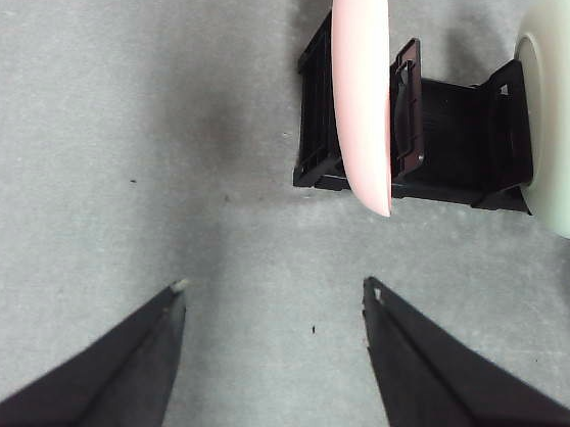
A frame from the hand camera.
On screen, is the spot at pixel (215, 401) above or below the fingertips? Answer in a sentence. The spot at pixel (215, 401) appears below the fingertips in the 2D image.
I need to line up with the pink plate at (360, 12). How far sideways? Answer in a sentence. Centering the tool tip on the pink plate calls for a sideways translation of 43 mm to the right.
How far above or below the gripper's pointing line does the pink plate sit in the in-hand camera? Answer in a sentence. The up/down offset of the pink plate from the tool axis, in the tool frame, is 69 mm up.
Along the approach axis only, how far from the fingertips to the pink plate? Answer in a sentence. Moving straight along its axis, the tool tip reaches the level of the pink plate after 149 mm.
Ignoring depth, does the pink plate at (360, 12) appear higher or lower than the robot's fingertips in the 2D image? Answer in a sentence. In the 2D image, the pink plate at (360, 12) appears higher than the robot's fingertips.
